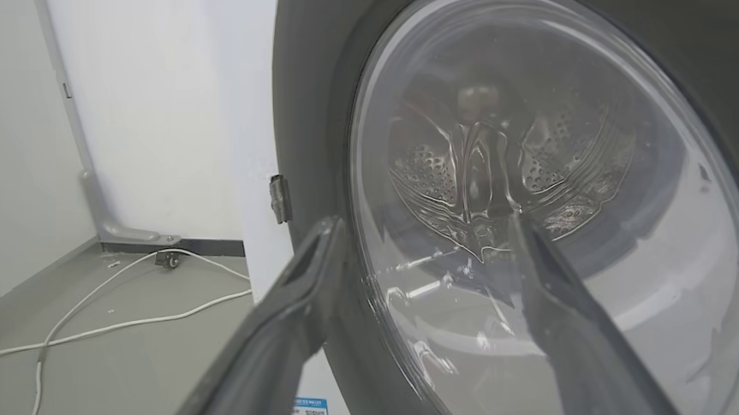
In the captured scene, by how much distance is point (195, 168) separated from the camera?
113.9cm

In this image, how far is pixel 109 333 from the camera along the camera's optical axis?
985mm

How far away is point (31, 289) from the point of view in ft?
3.517

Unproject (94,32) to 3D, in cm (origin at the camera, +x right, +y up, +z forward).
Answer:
(-62.2, 40.1, 102.9)

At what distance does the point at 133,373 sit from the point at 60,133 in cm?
62.6

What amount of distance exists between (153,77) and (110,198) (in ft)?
1.248

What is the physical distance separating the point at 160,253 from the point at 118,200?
18.1 cm

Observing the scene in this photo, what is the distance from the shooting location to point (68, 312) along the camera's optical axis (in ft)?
3.471

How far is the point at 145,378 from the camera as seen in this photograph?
852 mm

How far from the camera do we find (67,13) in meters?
1.022

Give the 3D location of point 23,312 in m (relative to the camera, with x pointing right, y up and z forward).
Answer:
(-0.780, -0.239, 1.050)

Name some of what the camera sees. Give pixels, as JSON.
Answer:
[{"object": "door", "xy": [620, 249]}]

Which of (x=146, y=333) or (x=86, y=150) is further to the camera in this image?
(x=86, y=150)

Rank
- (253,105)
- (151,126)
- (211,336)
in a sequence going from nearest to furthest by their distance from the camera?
(253,105) → (211,336) → (151,126)

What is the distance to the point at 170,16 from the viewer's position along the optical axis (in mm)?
976

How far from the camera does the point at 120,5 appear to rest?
989 millimetres

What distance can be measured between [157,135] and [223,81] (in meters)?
0.793

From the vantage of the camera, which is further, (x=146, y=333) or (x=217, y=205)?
(x=217, y=205)
